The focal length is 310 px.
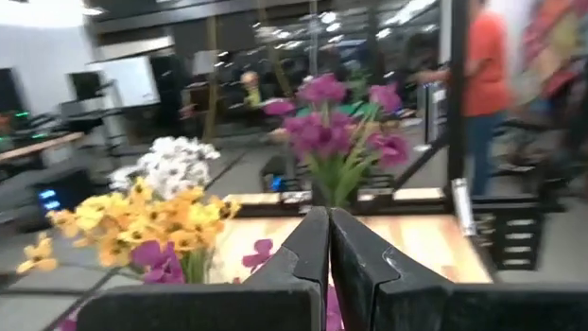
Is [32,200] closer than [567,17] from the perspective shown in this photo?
No

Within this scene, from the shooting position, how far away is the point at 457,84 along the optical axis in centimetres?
75.3

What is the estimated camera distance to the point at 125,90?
4392 millimetres

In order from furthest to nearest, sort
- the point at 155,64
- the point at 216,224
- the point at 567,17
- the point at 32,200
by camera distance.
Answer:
the point at 155,64 → the point at 32,200 → the point at 567,17 → the point at 216,224

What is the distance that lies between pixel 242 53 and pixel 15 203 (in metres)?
2.990

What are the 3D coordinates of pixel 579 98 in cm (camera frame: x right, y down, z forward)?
(231.2, -54.1, 243.1)

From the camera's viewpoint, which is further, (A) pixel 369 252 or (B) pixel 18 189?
(B) pixel 18 189

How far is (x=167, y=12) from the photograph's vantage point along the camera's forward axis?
4.198 m

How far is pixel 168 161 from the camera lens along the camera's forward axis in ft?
1.747

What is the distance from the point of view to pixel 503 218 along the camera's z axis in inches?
32.79

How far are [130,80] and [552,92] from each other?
4950 mm

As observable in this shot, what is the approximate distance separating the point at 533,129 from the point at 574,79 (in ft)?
1.736

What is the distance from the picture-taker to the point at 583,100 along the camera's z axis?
238.9 centimetres

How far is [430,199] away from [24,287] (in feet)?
9.522

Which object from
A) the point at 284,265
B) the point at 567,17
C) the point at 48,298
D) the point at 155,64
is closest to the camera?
the point at 284,265

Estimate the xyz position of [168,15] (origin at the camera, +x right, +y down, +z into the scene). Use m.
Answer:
(-1.711, -2.046, 4.202)

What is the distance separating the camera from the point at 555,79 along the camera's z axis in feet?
8.730

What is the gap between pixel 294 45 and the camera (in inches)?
162.40

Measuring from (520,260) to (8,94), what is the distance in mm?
4582

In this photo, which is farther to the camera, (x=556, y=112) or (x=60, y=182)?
(x=60, y=182)

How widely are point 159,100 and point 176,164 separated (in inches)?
170.03

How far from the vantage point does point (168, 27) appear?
13.929ft

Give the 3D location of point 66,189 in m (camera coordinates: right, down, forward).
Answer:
(-2.290, 0.243, 3.085)
